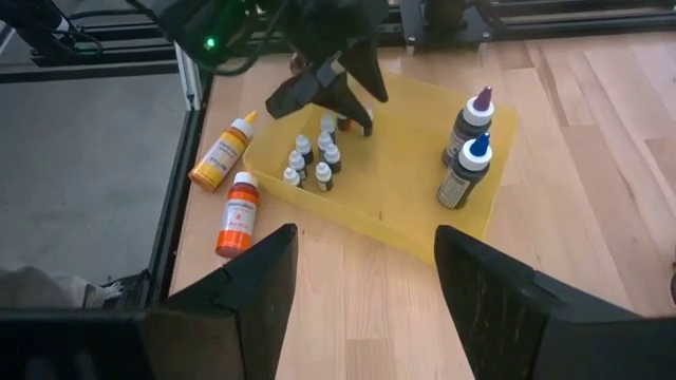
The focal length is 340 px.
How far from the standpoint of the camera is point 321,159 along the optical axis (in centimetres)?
41.3

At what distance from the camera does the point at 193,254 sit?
385 millimetres

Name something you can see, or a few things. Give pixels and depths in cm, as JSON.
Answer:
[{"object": "orange-yellow bottle", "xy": [223, 151], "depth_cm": 41.3}, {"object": "red-orange bottle", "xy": [242, 214], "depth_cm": 36.8}]

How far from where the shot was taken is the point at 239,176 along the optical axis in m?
0.393

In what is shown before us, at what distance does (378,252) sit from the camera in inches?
14.61

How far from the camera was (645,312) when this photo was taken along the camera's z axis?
0.326 metres

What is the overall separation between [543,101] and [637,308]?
266 mm

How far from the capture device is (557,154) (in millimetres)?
416

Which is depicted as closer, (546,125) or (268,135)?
(268,135)

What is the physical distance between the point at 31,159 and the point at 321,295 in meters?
1.843

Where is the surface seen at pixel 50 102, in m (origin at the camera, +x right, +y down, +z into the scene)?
(-1.455, -0.432, 1.717)

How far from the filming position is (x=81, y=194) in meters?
1.439

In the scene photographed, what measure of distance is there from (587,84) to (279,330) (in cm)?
55.2

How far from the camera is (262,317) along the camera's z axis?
7.0cm

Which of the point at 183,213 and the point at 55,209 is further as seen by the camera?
the point at 55,209

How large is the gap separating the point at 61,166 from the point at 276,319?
74.48 inches

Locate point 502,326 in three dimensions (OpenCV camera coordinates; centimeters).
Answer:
(3.5, 2.9, 7.2)

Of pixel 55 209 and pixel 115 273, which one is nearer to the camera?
pixel 115 273
